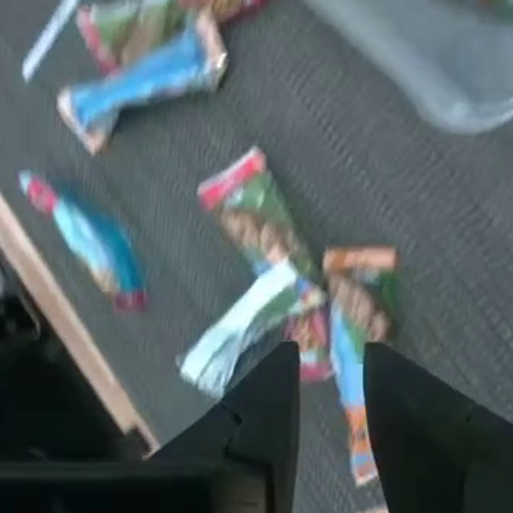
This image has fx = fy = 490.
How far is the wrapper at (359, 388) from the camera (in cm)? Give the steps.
Real span ≈ 13.7 cm
Edge pixels: (359, 249), (359, 484)
Apparent span = 484 - 249 = 235 px
Distance = focal length × real span / apparent span = 490 × 13.7 / 235 = 28.6 cm
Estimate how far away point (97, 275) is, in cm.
33.6
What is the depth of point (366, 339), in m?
0.26
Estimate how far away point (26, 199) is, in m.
0.40
